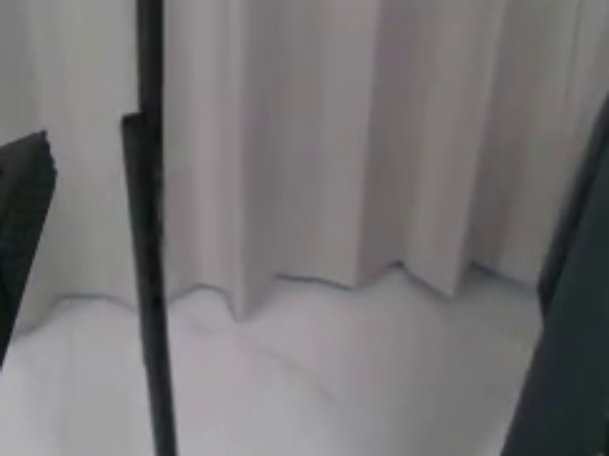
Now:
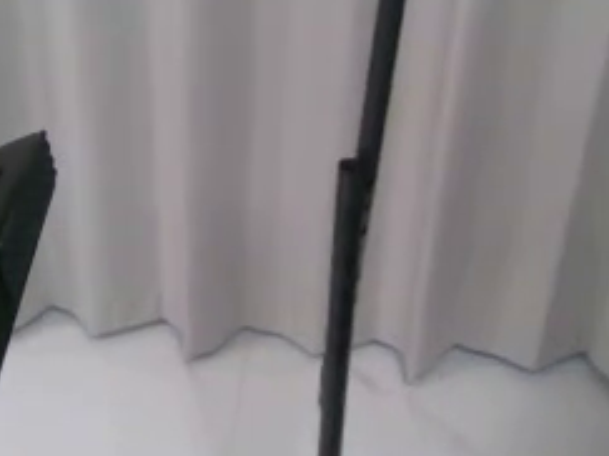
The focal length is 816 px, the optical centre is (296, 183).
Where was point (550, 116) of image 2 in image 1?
[336, 40]
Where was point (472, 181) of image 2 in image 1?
[271, 114]
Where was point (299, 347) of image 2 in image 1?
[124, 305]
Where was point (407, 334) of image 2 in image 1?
[230, 273]
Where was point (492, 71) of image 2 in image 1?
[275, 1]
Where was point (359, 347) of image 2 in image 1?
[184, 295]
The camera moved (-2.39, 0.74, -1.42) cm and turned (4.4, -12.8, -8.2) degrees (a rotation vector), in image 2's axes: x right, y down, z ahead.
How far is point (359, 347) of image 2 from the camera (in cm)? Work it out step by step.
Same point in image 1: (184, 295)
Lens distortion: small
Without the rotation = (184, 295) rotated by (-4.4, 12.8, 8.2) degrees = (347, 354)
Shift in x = 347 - 359 = -12 px
Pixels from centre = 347 - 296 = 51 px
Depth = (focal length * move right - pixels from centre * move ahead) / shift = (816 * (-2.39) - 51 * (-1.42)) / (-12) = (-1950.24 - (-72.42)) / (-12) = -1877.82 / (-12) = 156.5 cm
